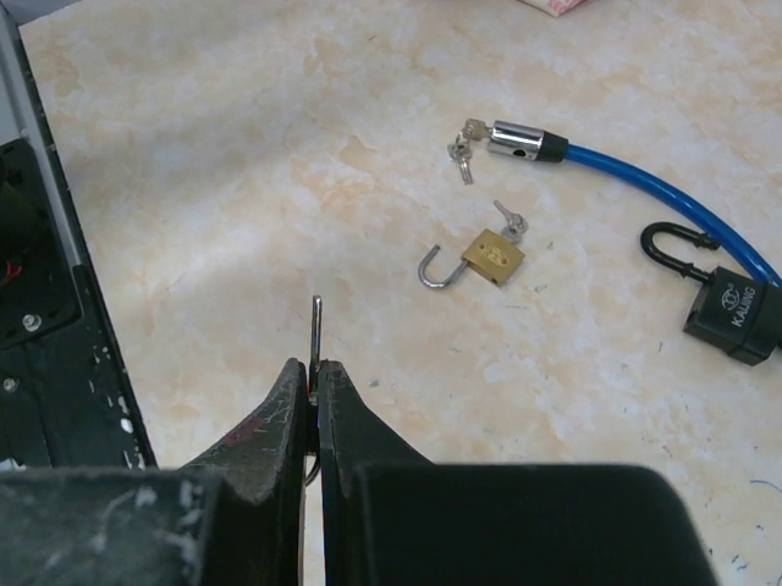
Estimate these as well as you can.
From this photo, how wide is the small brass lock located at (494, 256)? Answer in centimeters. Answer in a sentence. Measured across, the small brass lock located at (494, 256) comes to 3.8cm.
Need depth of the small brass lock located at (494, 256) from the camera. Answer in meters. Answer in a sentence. The small brass lock located at (494, 256) lies at roughly 0.401m from the camera.
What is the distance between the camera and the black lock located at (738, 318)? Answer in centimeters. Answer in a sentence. The black lock located at (738, 318) has a depth from the camera of 35.1cm.
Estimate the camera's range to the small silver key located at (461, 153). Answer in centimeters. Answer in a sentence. Looking through the camera, the small silver key located at (461, 153) is about 44.6cm away.
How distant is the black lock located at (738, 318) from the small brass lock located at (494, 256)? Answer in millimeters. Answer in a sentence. The distance from the small brass lock located at (494, 256) to the black lock located at (738, 318) is 164mm.
